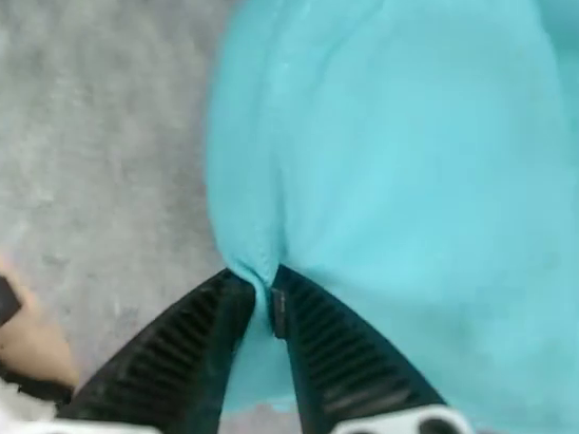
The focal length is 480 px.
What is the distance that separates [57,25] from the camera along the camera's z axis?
0.10 meters

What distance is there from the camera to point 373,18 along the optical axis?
3.56 inches

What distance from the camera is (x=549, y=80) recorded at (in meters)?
0.09

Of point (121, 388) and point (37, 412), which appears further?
point (37, 412)

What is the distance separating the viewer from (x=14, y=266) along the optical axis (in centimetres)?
14.5

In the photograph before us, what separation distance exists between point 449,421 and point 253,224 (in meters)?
0.06

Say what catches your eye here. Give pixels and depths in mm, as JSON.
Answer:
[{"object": "teal shirt", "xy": [406, 155], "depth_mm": 103}]

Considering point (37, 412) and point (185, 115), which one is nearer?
point (185, 115)

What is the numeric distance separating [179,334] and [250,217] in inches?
1.22

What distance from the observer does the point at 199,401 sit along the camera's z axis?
8.9 centimetres

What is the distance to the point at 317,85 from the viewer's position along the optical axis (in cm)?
9.8

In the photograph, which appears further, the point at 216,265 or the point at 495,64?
the point at 216,265

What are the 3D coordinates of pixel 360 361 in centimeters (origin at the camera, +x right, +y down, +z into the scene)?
(1.4, 2.8, 9.5)

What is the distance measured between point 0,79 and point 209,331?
7.7 centimetres

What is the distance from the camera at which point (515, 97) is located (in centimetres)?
9.4

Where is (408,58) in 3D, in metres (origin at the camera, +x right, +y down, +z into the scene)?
(0.023, -0.031, 0.093)

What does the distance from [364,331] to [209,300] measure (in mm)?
38

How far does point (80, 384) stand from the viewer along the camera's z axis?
6.81 inches
